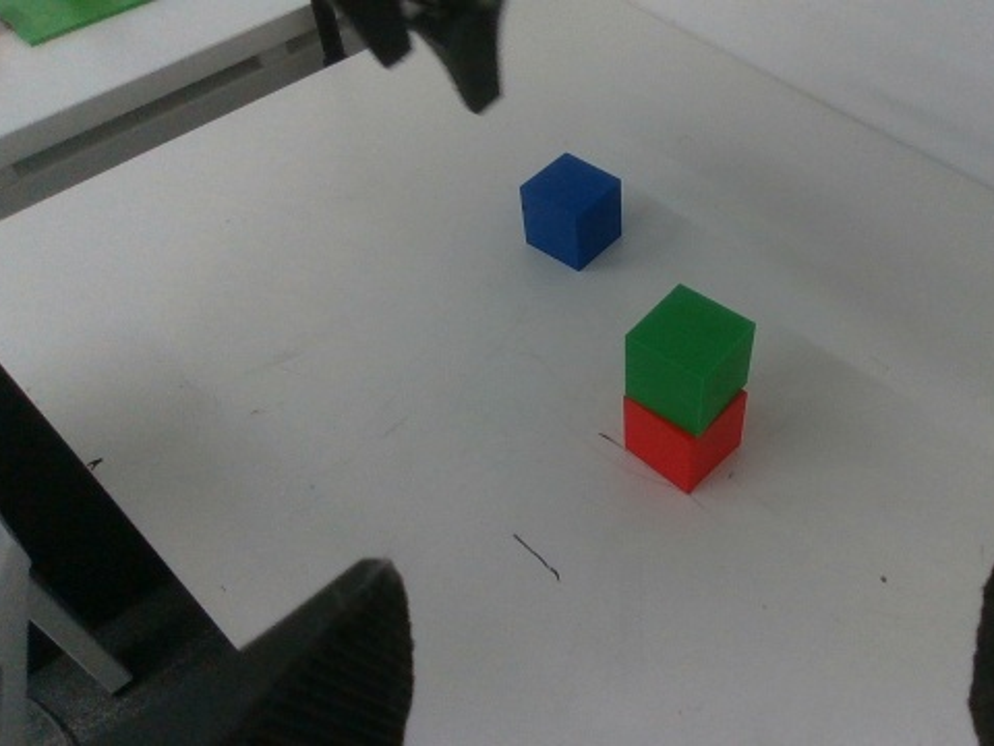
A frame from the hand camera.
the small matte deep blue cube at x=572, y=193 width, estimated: 0.08 meters.
